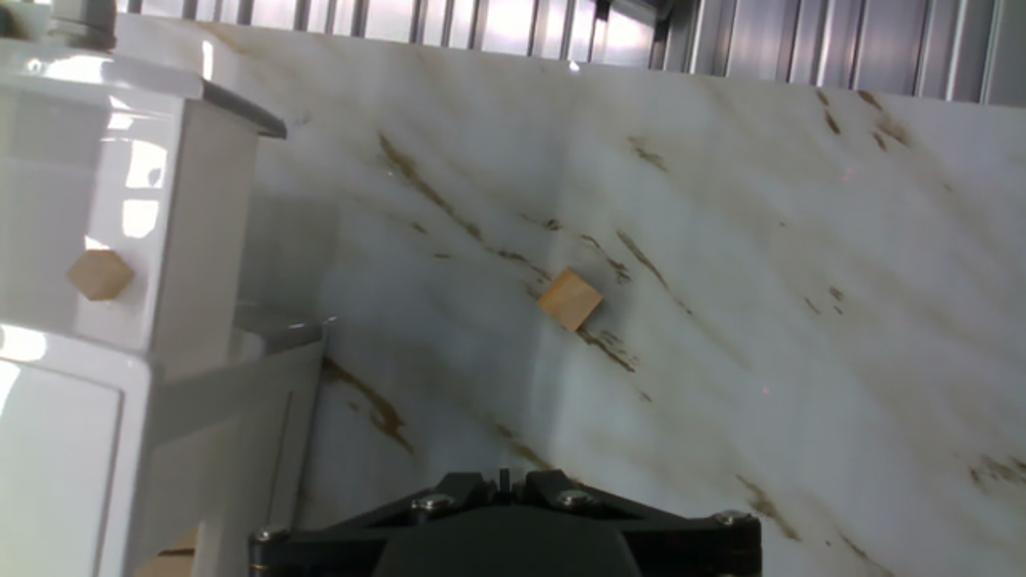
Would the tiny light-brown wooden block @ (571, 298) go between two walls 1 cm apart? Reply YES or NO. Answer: NO
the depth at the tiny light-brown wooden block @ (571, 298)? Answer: 44.2 cm
